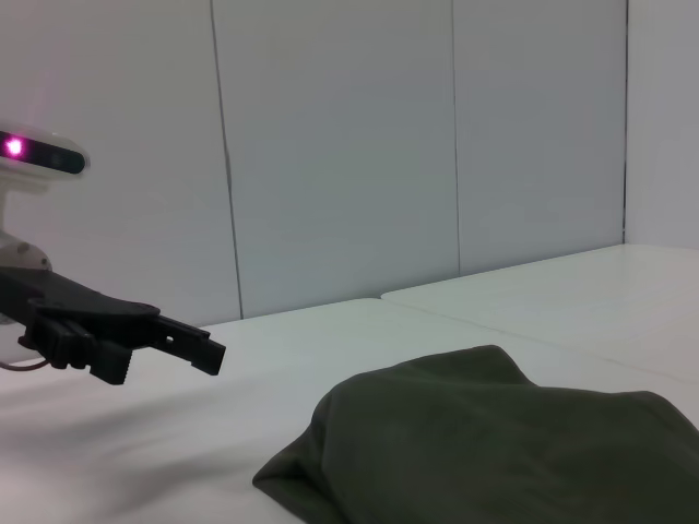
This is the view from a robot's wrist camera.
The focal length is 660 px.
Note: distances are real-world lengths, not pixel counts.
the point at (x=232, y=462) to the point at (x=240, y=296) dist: 435 millimeters.
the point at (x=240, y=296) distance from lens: 896 millimeters.
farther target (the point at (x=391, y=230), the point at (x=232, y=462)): The point at (x=391, y=230).
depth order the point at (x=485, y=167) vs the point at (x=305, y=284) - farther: The point at (x=485, y=167).
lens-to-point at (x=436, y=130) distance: 1031 millimeters.
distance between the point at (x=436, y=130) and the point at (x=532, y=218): 264 millimeters.
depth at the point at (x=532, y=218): 1168 millimeters.
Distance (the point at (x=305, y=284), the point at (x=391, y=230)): 166 millimeters.
